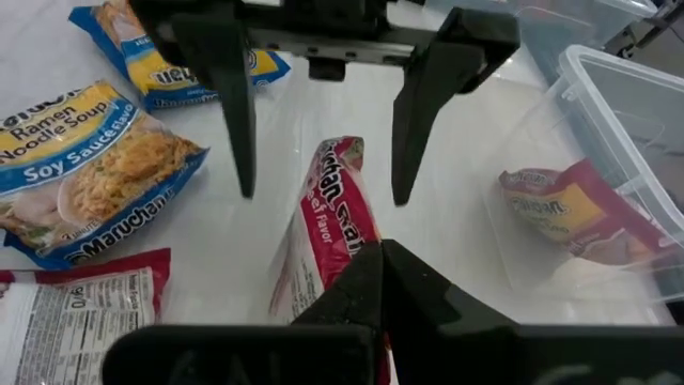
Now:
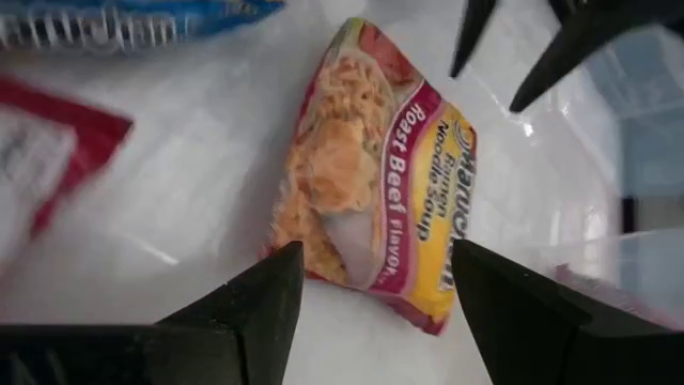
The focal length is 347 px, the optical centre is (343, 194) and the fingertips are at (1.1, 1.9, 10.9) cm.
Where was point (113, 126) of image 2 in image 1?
[163, 254]
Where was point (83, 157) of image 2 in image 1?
[158, 274]
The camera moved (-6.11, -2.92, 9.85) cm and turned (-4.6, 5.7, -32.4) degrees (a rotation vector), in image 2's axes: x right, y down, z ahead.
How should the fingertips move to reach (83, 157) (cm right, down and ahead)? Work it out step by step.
Match in image 1: (158, 274)
Lens distortion: small
Without the rotation = (158, 274) rotated by (4.6, -5.7, 32.4) degrees = (106, 123)
Parallax in y = 123 − 157 = -34 px
Pixels from centre = 123 − 194 = -71 px
Depth = (focal length × move down − pixels from centre × move ahead) ÷ parallax = (347 × (-2.92) − (-71) × 9.85) ÷ (-34) = (-1013.24 − (-699.35)) ÷ (-34) = -313.89 ÷ (-34) = 9.2 cm
Right of the camera = (x − centre x) × depth ÷ focal length = (83 − 343) × 9.2 ÷ 347 = -6.9 cm
Down from the camera = (y − centre y) × depth ÷ focal length = (157 − 194) × 9.2 ÷ 347 = -1.0 cm
From the fingertips = (right, down, depth) − fingertips = (-6.9, -1.0, 9.2) − (1.1, 1.9, 10.9) = (-8.0, -2.9, -1.7) cm
Would the fingertips close on that exact spot? no
